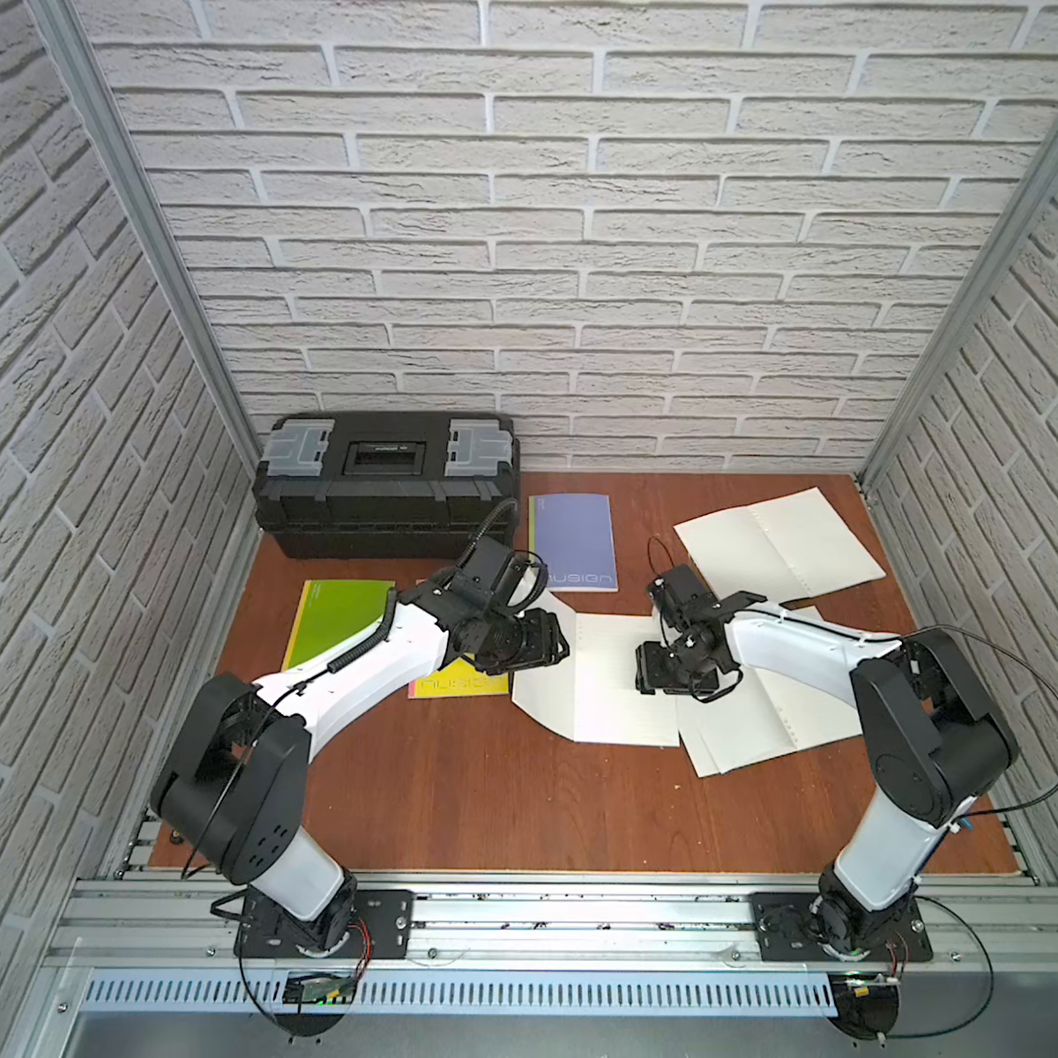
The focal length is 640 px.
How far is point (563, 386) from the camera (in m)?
1.134
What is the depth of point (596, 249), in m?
0.936
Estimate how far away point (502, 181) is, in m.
0.859
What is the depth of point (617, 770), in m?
0.878
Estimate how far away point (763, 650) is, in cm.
64.3
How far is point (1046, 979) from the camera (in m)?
0.767
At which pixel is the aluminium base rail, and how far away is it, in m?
(496, 949), 0.749 m
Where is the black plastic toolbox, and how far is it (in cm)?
(338, 484), 97.2 cm
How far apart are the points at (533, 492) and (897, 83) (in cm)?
76.9
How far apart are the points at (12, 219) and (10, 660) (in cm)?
45.9
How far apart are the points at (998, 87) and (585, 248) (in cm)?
52.8
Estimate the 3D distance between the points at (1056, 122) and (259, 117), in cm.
99.7
